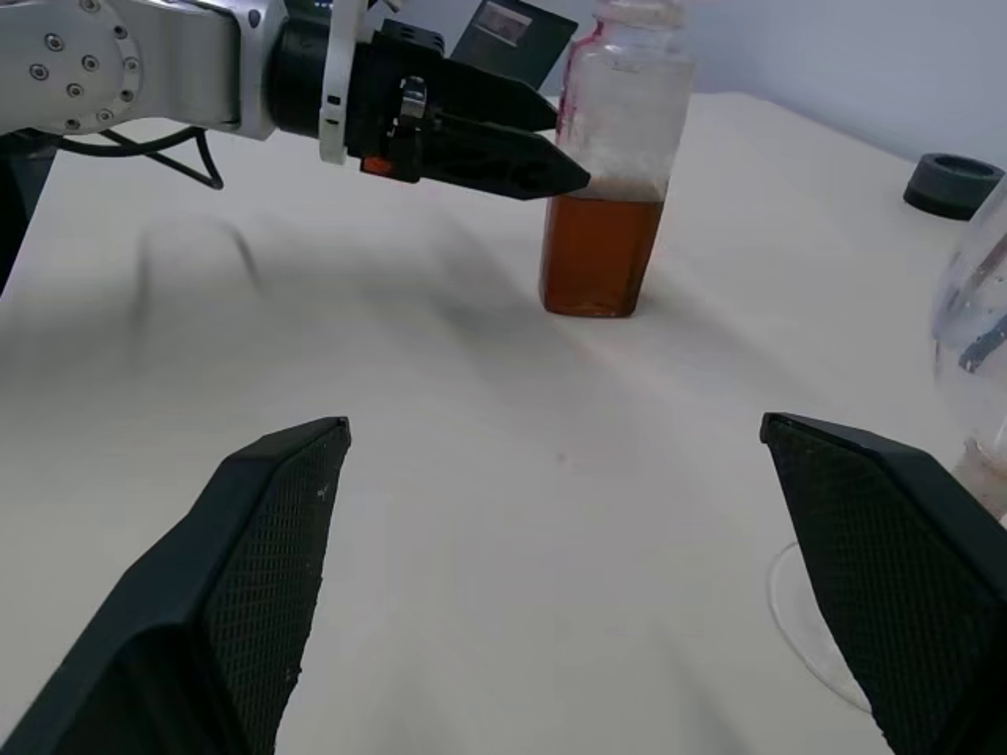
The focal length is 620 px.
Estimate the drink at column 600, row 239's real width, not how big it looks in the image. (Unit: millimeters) Roughly 57 mm.
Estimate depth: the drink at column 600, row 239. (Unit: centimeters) Roughly 32.6 cm.
